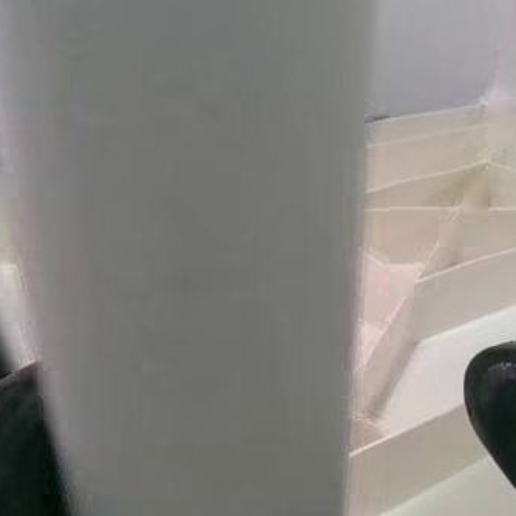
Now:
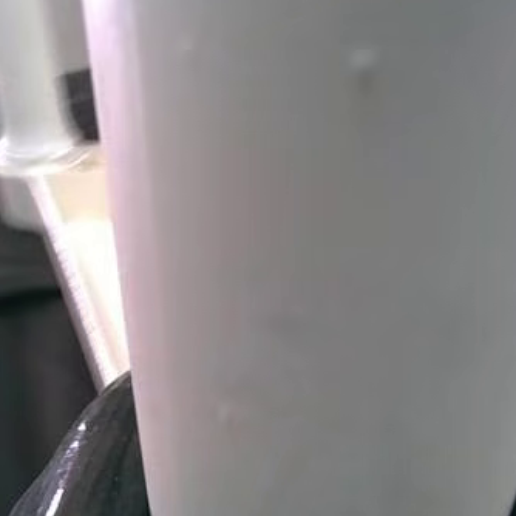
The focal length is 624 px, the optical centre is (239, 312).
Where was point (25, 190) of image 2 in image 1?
out of view
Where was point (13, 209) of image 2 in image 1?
out of view
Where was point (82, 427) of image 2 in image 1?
on the gripper
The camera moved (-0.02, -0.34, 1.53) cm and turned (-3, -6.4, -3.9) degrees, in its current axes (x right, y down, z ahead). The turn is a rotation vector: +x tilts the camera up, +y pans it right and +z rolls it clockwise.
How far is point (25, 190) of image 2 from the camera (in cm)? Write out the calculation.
Match in image 1: out of view, so can't triangulate
Estimated depth ≈ 32.9 cm
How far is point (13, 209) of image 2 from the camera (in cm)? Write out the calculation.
Match in image 1: out of view, so can't triangulate
Estimated depth ≈ 34.1 cm
